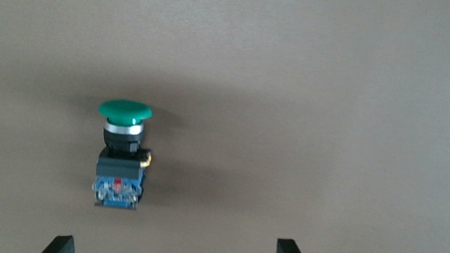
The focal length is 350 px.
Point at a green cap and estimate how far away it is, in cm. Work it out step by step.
Location: (121, 111)
Opposite edges: (100, 113), (151, 113)
Apparent size = 151 - 100 = 51 px
Real size ≈ 3.7 cm
Distance from the camera = focal length · real size / apparent size = 350 · 3.7 / 51 = 25.4 cm
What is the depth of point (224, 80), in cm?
27.1
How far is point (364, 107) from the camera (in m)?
0.28
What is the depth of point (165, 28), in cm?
26.1
